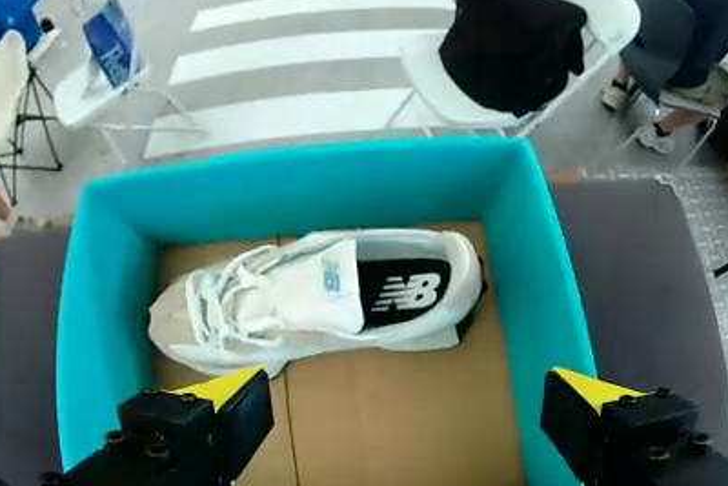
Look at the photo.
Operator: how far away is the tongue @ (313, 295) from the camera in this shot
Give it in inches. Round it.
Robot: 10 in
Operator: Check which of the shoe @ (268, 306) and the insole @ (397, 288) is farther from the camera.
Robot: the insole
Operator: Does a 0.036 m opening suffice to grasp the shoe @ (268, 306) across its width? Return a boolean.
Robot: false
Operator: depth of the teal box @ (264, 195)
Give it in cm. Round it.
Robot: 30 cm
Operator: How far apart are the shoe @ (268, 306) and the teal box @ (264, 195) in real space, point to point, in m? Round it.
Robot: 0.10 m
